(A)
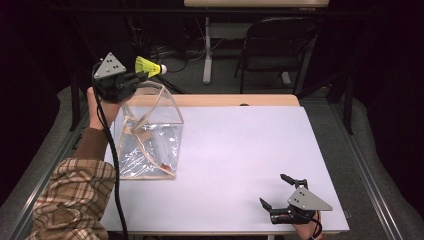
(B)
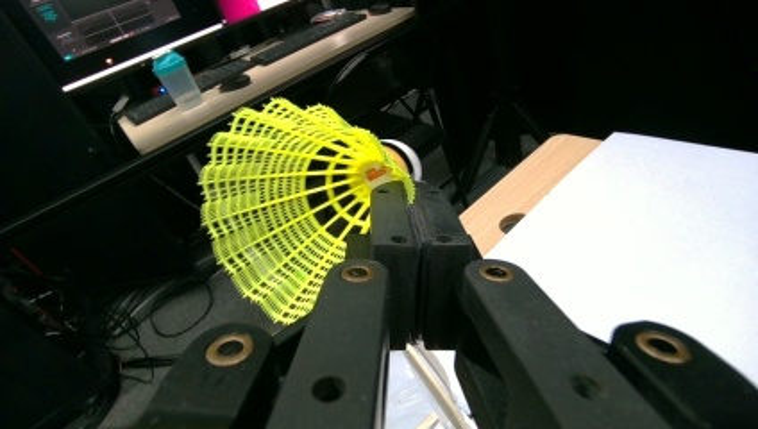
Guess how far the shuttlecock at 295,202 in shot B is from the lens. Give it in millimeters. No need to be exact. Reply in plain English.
Looks like 162 millimeters.
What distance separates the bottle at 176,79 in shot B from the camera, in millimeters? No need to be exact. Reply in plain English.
The camera is 1102 millimeters from the bottle at 176,79 in shot B.
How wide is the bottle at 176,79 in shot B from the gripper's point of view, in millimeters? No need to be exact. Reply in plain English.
Best guess: 85 millimeters.
